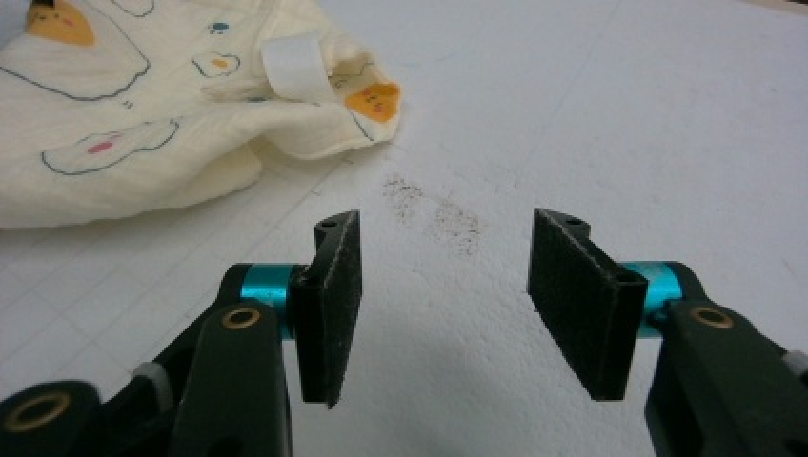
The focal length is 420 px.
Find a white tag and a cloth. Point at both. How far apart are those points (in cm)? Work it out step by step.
White tag: pixel (290, 52), depth ≈ 20.5 cm
Cloth: pixel (141, 99), depth ≈ 21.1 cm
Difference in the image plane ≈ 8.1 cm
Depth difference = 21.1 - 20.5 = 0.6 cm
Straight-line distance = √(difference in the image plane² + depth difference²) = √(8.1² + 0.6²) = 8.1 cm
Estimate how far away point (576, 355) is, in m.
0.081
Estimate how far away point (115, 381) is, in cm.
13.5
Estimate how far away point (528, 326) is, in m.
0.146
